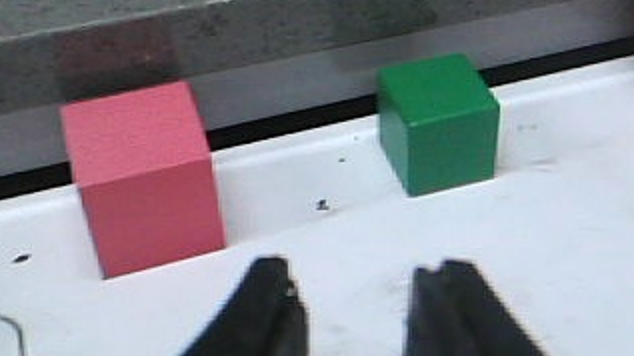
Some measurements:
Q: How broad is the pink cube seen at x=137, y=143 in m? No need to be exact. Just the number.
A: 0.06
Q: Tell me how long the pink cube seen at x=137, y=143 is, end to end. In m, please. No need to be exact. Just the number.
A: 0.08
